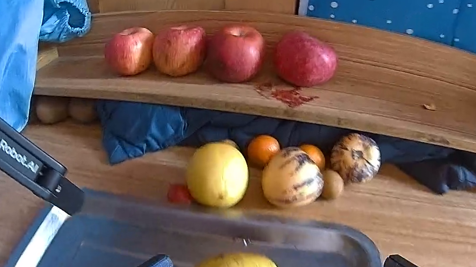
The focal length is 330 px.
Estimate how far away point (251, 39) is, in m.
0.323
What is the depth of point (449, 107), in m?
0.348
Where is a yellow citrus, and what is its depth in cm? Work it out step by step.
Location: (216, 174)
Edges: (213, 142), (220, 208)
Span in the image = sqrt((220 - 213)^2 + (208 - 142)^2) = 66 px
Real span ≈ 5.8 cm
Depth = focal length * real span / span in the image = 330 * 5.8 / 66 = 29.0 cm
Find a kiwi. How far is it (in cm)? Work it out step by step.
Location: (333, 184)
Edges: (332, 199), (334, 171)
Span in the image = sqrt((334 - 332)^2 + (199 - 171)^2) = 28 px
Real span ≈ 2.7 cm
Depth = focal length * real span / span in the image = 330 * 2.7 / 28 = 31.8 cm
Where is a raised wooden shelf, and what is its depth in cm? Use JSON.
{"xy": [383, 106], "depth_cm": 33.2}
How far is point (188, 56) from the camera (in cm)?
33.0
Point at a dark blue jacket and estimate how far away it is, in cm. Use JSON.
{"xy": [143, 131], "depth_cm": 33.4}
